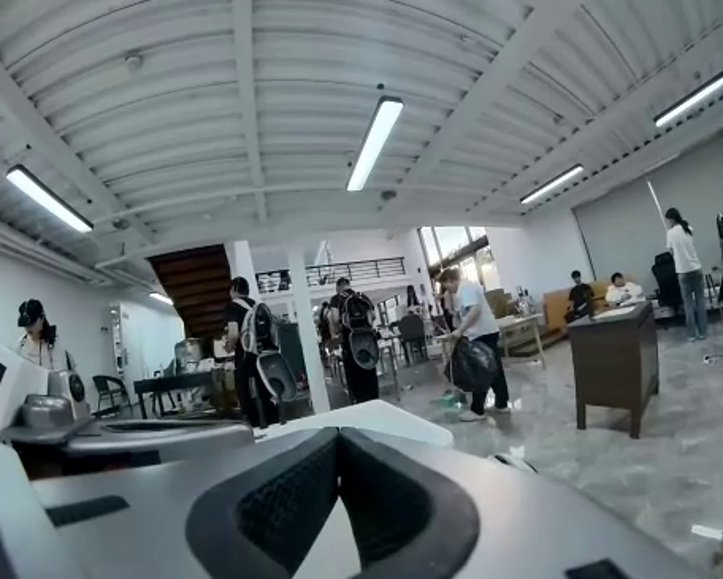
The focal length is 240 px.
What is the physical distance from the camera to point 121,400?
269.4 cm

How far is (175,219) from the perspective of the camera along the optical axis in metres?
2.696

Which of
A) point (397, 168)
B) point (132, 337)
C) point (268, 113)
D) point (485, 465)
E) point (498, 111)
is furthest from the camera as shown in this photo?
point (132, 337)

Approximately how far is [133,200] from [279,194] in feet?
5.848

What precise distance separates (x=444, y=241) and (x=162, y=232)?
15.626 feet

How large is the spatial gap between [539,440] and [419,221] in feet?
11.522

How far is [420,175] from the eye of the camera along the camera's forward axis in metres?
2.859

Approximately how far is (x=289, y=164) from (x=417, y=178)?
1.569 m

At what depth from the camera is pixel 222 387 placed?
2.528 m

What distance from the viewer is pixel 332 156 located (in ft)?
8.088

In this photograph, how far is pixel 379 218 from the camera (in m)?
3.821

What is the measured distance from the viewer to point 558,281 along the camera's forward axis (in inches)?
153.42

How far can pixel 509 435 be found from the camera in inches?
59.46

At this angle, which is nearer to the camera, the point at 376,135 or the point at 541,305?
the point at 376,135

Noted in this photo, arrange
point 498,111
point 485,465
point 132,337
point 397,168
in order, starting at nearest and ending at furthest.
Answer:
point 485,465 → point 498,111 → point 397,168 → point 132,337

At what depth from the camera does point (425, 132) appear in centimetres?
236.1

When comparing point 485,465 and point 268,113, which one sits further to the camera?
point 268,113

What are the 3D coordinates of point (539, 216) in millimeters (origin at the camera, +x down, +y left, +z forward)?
(-1451, -3460, 4096)

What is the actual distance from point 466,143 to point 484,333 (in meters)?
2.251

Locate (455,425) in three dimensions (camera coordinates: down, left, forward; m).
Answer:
(1.224, -0.884, 1.938)

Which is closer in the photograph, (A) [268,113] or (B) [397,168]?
(A) [268,113]

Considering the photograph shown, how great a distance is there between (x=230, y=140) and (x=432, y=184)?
9.008ft

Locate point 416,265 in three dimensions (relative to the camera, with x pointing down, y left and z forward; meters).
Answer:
(-0.445, -1.016, 4.442)
